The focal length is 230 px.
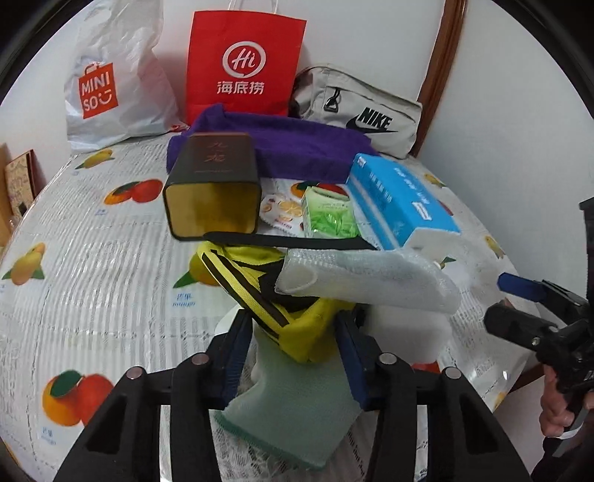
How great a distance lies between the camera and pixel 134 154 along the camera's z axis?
0.289m

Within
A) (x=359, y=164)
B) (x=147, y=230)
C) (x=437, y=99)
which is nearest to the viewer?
(x=147, y=230)

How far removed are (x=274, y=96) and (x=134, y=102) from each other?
28.7 cm

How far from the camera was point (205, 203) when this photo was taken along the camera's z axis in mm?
172

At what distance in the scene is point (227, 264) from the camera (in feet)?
0.400

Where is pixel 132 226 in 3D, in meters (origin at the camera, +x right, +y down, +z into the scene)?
(-0.165, -0.032, 0.190)

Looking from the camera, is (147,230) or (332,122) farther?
(332,122)

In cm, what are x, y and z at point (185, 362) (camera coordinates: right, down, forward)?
(-4.0, 3.9, 7.1)

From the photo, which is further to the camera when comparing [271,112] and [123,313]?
[271,112]

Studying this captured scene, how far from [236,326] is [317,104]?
504mm

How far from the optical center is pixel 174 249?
18.5cm

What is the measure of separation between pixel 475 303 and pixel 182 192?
340mm

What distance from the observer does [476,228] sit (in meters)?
0.367

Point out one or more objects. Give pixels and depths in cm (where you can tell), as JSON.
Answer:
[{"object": "yellow pouch", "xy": [297, 326], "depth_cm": 10.0}, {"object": "bubble-wrap sleeve", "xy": [371, 278], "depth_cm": 11.2}, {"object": "green cloth", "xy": [293, 415]}]

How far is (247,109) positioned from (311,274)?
1.482ft

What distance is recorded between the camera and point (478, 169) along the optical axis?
1.562 feet

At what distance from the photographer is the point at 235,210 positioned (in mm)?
184

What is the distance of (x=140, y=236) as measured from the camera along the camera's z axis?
18.5 centimetres
